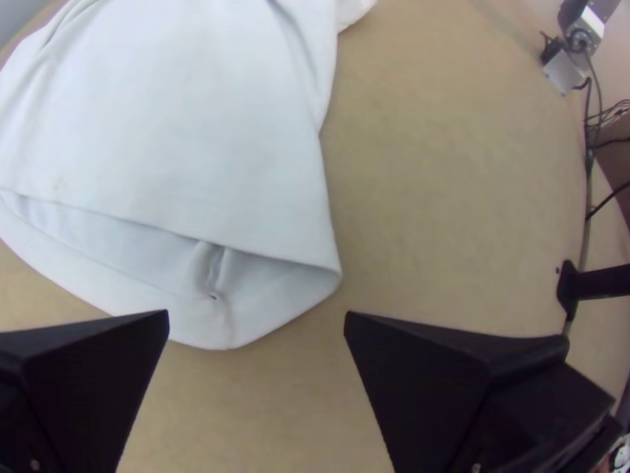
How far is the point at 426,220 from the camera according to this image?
0.688 feet

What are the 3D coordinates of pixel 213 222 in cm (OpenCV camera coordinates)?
(-6.3, -0.9, 18.1)

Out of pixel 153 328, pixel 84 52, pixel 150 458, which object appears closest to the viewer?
pixel 153 328

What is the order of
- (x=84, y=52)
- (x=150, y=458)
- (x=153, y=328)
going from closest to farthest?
(x=153, y=328) < (x=150, y=458) < (x=84, y=52)

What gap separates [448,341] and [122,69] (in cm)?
28.8

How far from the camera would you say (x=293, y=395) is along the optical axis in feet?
0.558

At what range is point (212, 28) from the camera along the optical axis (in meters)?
0.215

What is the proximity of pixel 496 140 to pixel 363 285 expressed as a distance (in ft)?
0.655

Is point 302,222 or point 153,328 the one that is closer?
point 153,328

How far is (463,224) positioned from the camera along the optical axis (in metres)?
0.216

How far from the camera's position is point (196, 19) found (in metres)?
0.215

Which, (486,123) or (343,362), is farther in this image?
(486,123)

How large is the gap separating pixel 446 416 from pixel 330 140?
18.8 cm

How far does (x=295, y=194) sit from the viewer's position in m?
0.195

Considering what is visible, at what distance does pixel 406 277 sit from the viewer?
198 mm

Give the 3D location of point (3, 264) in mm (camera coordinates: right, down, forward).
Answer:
(-242, 21, 142)

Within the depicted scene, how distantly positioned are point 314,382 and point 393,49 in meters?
0.288

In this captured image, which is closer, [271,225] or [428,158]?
[271,225]

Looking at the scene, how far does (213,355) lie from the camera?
16.6cm

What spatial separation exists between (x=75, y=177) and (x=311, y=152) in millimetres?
176

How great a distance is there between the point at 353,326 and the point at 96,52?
1.033 feet

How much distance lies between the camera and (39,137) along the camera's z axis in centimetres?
16.7

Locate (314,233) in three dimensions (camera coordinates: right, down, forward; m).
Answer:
(0.000, -0.002, 0.192)
